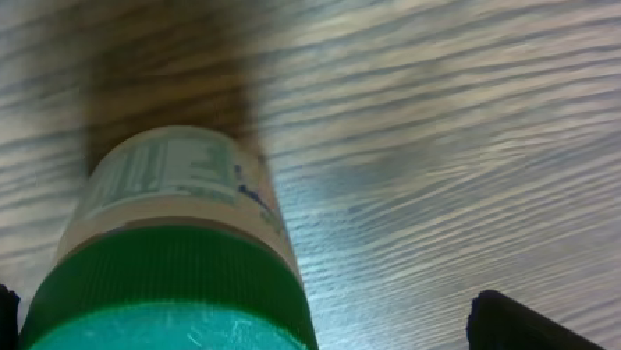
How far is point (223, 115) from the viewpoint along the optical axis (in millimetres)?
151

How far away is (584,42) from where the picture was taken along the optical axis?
0.17 metres

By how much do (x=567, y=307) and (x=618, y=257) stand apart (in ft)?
0.11

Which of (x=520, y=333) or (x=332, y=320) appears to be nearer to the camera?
(x=520, y=333)

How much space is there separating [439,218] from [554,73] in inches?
2.67

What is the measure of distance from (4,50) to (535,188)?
0.657 feet

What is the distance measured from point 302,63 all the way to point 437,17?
0.05m

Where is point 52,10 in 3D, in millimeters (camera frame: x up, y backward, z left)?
(49, -123, 77)

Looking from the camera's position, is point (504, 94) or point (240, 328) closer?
point (240, 328)

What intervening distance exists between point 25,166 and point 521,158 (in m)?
0.18

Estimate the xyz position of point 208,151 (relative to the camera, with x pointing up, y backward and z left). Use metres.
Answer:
(0.007, -0.131, 0.031)

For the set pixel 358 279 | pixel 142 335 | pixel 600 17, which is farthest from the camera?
pixel 358 279

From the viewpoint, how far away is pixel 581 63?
17.1 centimetres

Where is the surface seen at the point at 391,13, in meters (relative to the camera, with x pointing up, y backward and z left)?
(0.052, -0.147, -0.026)

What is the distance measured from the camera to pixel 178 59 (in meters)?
0.14

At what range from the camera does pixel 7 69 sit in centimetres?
12.7

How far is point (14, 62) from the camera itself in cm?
12.7

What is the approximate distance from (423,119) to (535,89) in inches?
1.66

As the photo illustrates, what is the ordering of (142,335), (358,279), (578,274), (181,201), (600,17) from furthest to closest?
(578,274) > (358,279) > (600,17) > (181,201) > (142,335)

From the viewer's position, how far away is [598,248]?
21.8 cm

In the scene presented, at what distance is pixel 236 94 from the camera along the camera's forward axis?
0.15m

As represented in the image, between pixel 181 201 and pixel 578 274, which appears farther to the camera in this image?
pixel 578 274

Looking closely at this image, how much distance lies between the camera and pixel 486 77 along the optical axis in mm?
166
